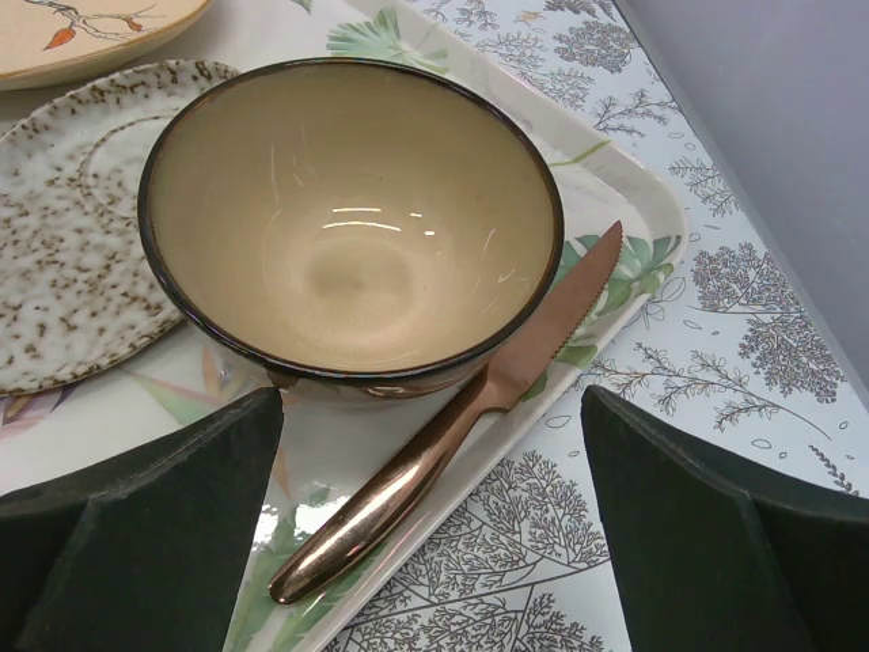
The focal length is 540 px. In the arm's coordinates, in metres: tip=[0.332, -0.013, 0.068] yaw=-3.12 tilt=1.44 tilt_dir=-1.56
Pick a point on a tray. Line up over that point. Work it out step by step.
Tray: pixel (59, 431)
Going straight down, the gripper lands at: (430, 400)
Gap right in the picture ≈ -0.122 m
Gap up in the picture ≈ 0.004 m
Picture right, in the arm's axes = (cos(yaw), sin(yaw)) = (cos(-3.12), sin(-3.12)) = (-1.000, -0.022)
Picture up, in the arm's axes = (-sin(yaw), cos(yaw)) = (0.022, -1.000)
Move = gap right × picture right + gap up × picture up = -0.122 × (-1.000, -0.022) + 0.004 × (0.022, -1.000) = (0.122, -0.001) m
Goal = tip + move = (0.332, -0.013) + (0.122, -0.001) = (0.454, -0.014) m
Length of the move = √(0.122² + (-0.001)²) = 0.122 m
Lined up before moving (within 0.02 m)? 0.122 ≥ 0.02, so no
